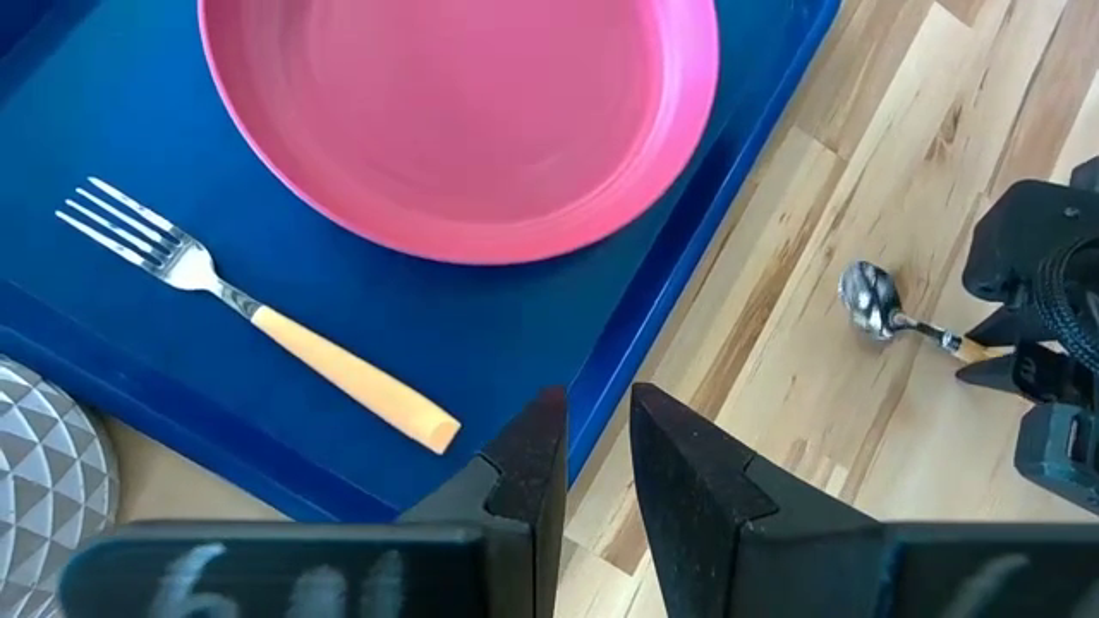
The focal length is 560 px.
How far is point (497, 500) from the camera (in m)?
0.062
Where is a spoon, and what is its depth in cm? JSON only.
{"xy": [868, 285], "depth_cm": 32.5}
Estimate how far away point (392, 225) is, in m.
0.256
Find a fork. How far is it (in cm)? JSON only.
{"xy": [139, 234], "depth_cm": 26.2}
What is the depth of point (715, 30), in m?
0.289
